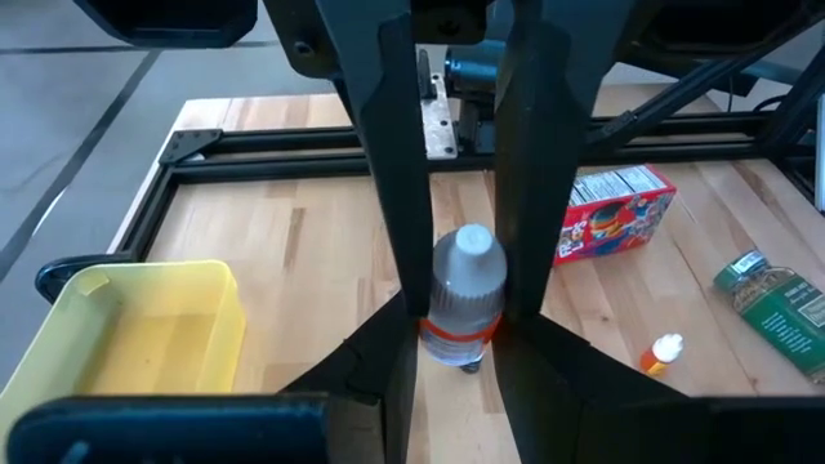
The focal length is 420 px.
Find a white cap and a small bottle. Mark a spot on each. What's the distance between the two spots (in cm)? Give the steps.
White cap: at (668, 346), depth ≈ 31.4 cm
Small bottle: at (459, 324), depth ≈ 8.1 cm
Offset across the image ≈ 19.4 cm
Depth offset = 31.4 - 8.1 = 23.3 cm
Straight-line distance = sqrt(offset across the image^2 + depth offset^2) = sqrt(19.4^2 + 23.3^2) = 30.3 cm
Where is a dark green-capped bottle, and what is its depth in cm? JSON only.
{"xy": [777, 300], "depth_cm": 33.7}
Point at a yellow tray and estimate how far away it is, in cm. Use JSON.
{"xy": [142, 333], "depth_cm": 36.0}
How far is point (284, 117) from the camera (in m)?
0.55
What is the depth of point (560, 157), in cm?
7.2
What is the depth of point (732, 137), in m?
0.52
